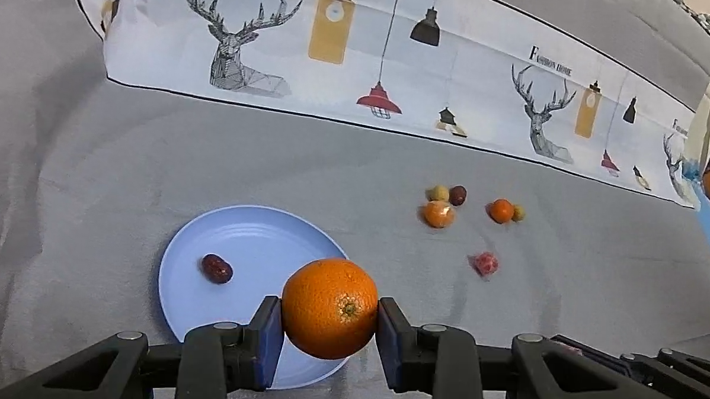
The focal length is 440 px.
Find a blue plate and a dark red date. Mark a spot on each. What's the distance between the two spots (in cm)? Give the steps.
Blue plate: pixel (227, 232), depth ≈ 44.6 cm
Dark red date: pixel (216, 269), depth ≈ 40.0 cm
Offset across the image ≈ 3.1 cm
Depth offset = 44.6 - 40.0 = 4.6 cm
Distance = √(offset across the image² + depth offset²) = √(3.1² + 4.6²) = 5.5 cm
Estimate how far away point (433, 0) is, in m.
0.698
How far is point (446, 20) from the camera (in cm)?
72.0
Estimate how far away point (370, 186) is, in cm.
58.4
